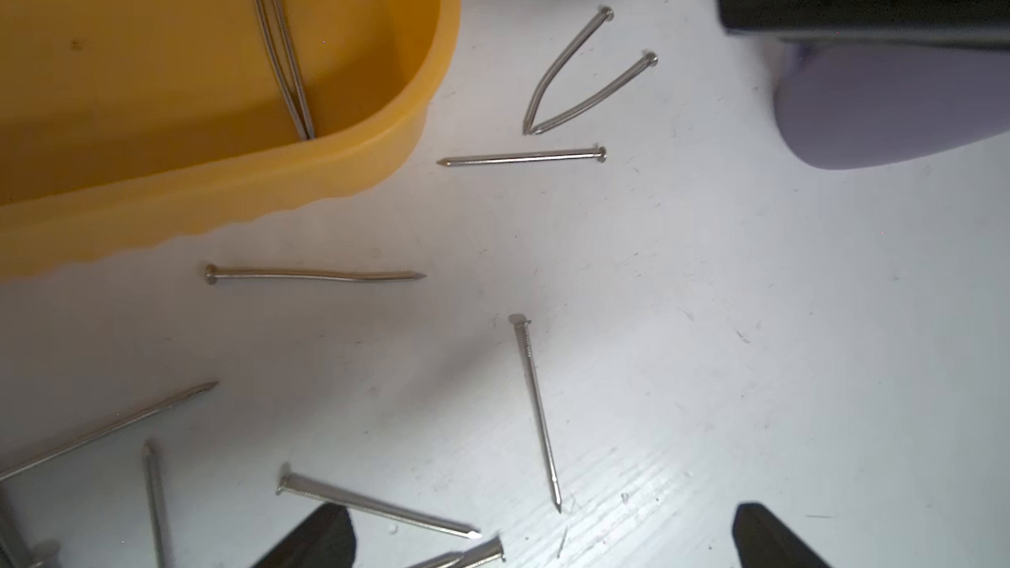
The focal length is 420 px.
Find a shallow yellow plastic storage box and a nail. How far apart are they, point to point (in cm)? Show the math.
Shallow yellow plastic storage box: at (126, 139), depth ≈ 14.9 cm
Nail: at (597, 152), depth ≈ 19.6 cm
Offset in the image plane ≈ 17.3 cm
Depth offset = 19.6 - 14.9 = 4.7 cm
Straight-line distance = sqrt(offset in the image plane^2 + depth offset^2) = sqrt(17.3^2 + 4.7^2) = 17.9 cm
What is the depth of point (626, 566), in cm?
17.9
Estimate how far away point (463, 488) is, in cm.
16.7
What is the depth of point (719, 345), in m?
0.20
